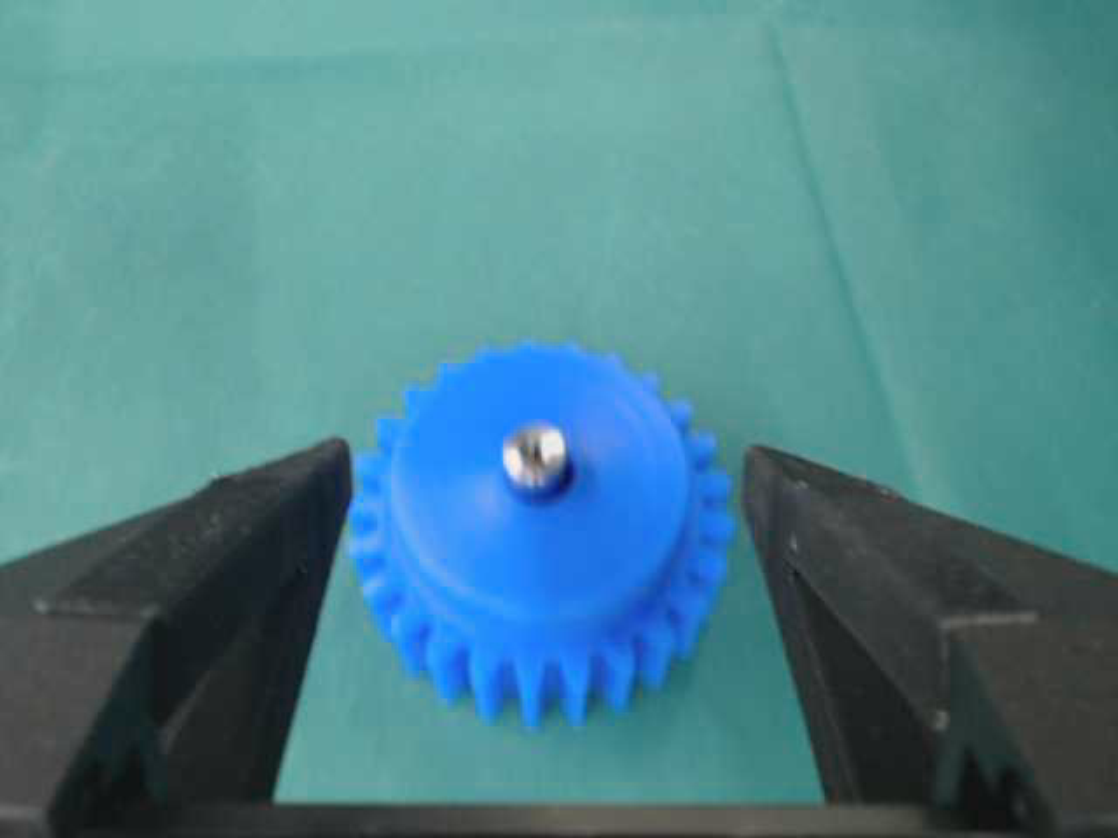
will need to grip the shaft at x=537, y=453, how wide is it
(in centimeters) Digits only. 1.3
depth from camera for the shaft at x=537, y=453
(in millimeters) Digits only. 216
